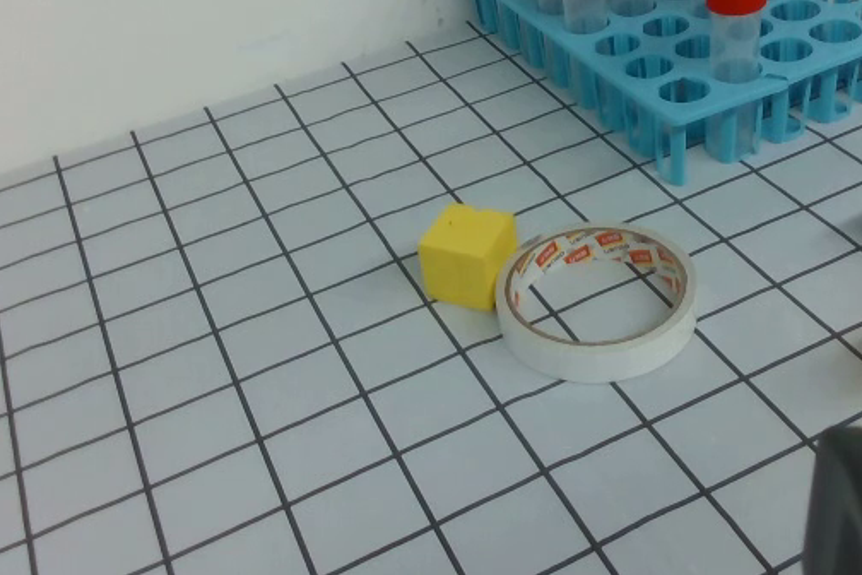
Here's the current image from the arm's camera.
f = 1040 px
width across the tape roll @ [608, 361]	9 centimeters.
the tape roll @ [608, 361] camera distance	44 centimeters.
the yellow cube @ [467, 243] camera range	48 centimeters.
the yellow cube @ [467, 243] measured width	4 centimeters.
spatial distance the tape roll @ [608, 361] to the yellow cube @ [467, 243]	9 centimeters.
